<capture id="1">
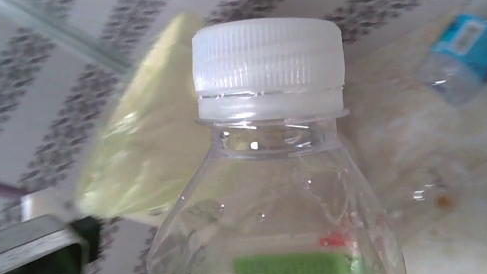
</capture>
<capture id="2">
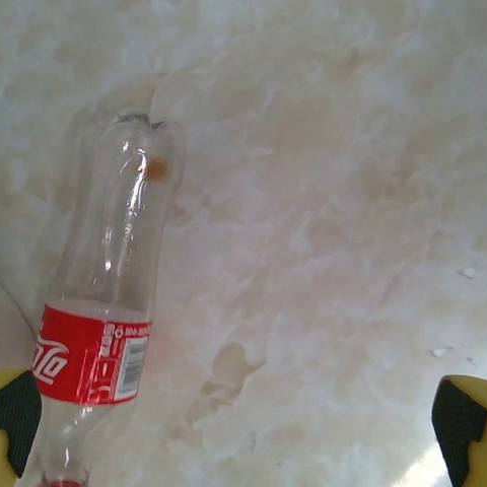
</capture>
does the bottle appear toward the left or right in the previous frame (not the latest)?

right

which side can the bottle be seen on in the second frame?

left

